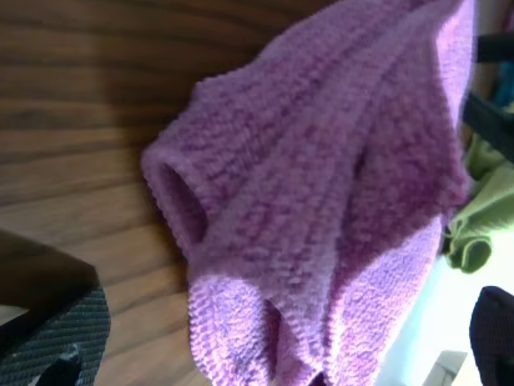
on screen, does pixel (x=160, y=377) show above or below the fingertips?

below

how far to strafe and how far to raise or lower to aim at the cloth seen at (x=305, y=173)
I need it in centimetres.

right: 0.5, then up: 3.5

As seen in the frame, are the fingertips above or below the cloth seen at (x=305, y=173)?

below

